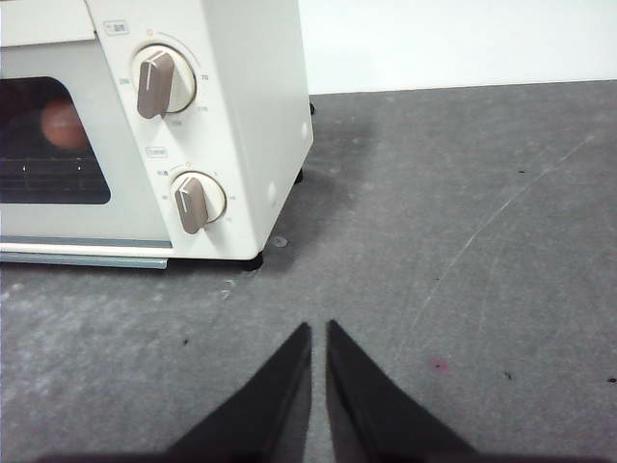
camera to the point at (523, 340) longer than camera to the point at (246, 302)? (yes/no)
No
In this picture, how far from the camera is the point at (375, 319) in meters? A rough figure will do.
0.28 m
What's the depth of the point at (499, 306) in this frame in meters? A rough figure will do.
0.28 m
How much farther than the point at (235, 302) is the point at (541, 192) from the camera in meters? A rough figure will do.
0.08 m
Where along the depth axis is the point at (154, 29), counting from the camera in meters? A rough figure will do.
0.23 m
